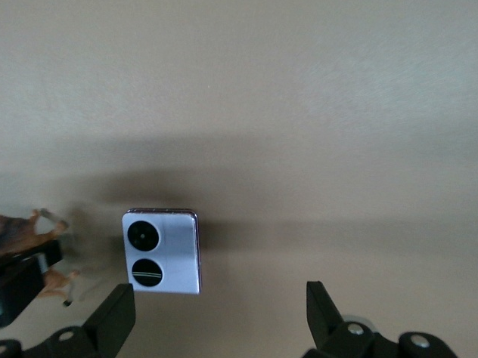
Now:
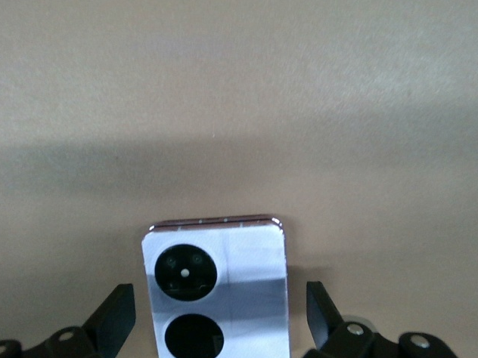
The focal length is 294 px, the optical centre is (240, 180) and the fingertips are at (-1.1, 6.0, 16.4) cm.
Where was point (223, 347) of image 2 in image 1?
[162, 279]
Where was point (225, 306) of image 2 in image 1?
[163, 256]
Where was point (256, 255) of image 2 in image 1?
[179, 230]
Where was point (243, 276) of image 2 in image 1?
[173, 241]
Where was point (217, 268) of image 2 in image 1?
[159, 235]
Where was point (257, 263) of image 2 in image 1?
[180, 234]
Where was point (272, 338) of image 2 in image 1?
[189, 276]
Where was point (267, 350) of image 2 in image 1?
[186, 283]
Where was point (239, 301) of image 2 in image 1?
[170, 254]
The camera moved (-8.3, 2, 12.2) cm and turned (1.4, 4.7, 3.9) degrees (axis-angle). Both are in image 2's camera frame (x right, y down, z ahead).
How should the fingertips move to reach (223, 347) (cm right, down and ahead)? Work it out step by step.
Same point in image 1: (162, 279)
Lens distortion: small
With the camera's turn undone = (162, 279) rotated by (-1.4, -4.7, -3.9) degrees = (142, 296)
Parallax in x = 142 - 223 = -81 px
Pixels from centre = 142 - 240 = -98 px
Depth = (focal length * move right - pixels from centre * move ahead) / parallax = (294 * (-8.3) - (-98) * 12.2) / (-81) = (-2440.2 - (-1195.6)) / (-81) = -1244.6 / (-81) = 15.4 cm
Right of the camera = (x - centre x) * depth / focal length = (223 - 240) * 15.4 / 294 = -0.9 cm
Down from the camera = (y - centre y) * depth / focal length = (347 - 180) * 15.4 / 294 = 8.7 cm
Offset = (right, down, depth) - fingertips = (-0.9, 8.7, 15.4) - (-1.1, 6.0, 16.4) = (0.2, 2.7, -1.0) cm
Would closing now pinch that exact spot? no
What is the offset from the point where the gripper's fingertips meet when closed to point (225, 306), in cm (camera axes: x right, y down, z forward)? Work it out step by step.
Same point in image 1: (163, 256)
Lens distortion: small
With the camera's turn undone = (163, 256) rotated by (-1.4, -4.7, -3.9) degrees = (142, 272)
Parallax in x = 142 - 225 = -83 px
Pixels from centre = 142 - 240 = -98 px
Depth = (focal length * move right - pixels from centre * move ahead) / parallax = (294 * (-8.3) - (-98) * 12.2) / (-83) = (-2440.2 - (-1195.6)) / (-83) = -1244.6 / (-83) = 15.0 cm
Right of the camera = (x - centre x) * depth / focal length = (225 - 240) * 15.0 / 294 = -0.8 cm
Down from the camera = (y - centre y) * depth / focal length = (306 - 180) * 15.0 / 294 = 6.4 cm
Offset = (right, down, depth) - fingertips = (-0.8, 6.4, 15.0) - (-1.1, 6.0, 16.4) = (0.3, 0.4, -1.4) cm
Would closing now pinch that exact spot? yes
